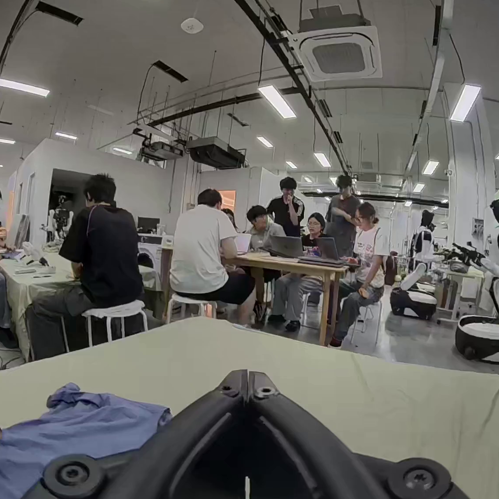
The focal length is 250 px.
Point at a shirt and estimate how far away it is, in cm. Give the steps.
Location: (197, 271)
Opposite edges: (193, 293), (210, 207)
Size in pixels = sqrt((210 - 193)^2 + (293 - 207)^2) = 88 px
Physical size ≈ 58.9 cm
Depth = focal length * physical size / size in pixels = 250 * 58.9 / 88 = 167.3 cm
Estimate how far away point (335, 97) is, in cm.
567.9
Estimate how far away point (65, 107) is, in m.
5.26
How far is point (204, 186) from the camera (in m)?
8.04
